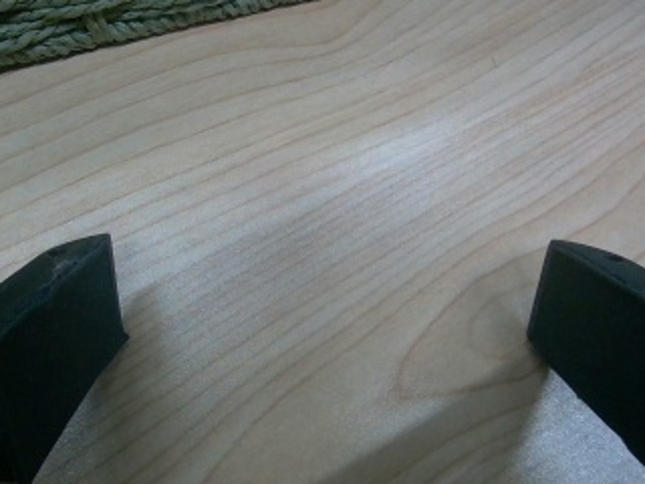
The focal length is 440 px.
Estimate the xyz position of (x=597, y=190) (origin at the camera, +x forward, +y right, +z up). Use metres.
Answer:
(0.119, 0.070, 0.013)

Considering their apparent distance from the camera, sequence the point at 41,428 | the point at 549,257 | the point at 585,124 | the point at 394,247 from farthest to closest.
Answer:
1. the point at 585,124
2. the point at 394,247
3. the point at 549,257
4. the point at 41,428

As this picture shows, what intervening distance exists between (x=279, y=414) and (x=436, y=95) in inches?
3.79

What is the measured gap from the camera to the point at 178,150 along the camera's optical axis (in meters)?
0.11

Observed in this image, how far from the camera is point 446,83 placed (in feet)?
0.43

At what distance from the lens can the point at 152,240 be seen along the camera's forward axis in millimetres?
102

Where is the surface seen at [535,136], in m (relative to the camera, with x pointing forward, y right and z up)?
(0.125, 0.058, 0.029)

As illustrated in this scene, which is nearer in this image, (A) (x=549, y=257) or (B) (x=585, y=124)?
(A) (x=549, y=257)

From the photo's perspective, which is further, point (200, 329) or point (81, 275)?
point (200, 329)

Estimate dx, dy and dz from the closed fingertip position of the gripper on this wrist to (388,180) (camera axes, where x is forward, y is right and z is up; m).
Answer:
(0.001, 0.017, 0.023)

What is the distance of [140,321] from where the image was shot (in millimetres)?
94

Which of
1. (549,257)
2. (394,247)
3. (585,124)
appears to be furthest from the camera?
(585,124)

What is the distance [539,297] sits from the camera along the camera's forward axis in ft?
0.29

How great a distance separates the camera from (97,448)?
3.24 inches

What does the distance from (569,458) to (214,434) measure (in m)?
0.07

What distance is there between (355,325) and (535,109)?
0.08 m

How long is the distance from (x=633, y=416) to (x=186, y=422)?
77 mm

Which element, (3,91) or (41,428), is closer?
(41,428)

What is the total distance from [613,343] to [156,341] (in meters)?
0.08

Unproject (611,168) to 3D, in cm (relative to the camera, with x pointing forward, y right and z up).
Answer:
(12.2, 7.6, 1.9)

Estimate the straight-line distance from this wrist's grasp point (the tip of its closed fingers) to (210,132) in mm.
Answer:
48

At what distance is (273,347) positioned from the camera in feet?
0.31

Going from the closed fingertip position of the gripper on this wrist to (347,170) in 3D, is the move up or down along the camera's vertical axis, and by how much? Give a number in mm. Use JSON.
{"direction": "up", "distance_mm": 26}

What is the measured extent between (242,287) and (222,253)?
0.033ft

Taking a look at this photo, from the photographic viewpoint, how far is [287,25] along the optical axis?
0.14 metres

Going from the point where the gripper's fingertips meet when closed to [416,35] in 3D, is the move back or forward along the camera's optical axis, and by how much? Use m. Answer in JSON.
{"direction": "forward", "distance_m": 0.025}

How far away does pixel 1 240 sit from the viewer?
0.10 meters
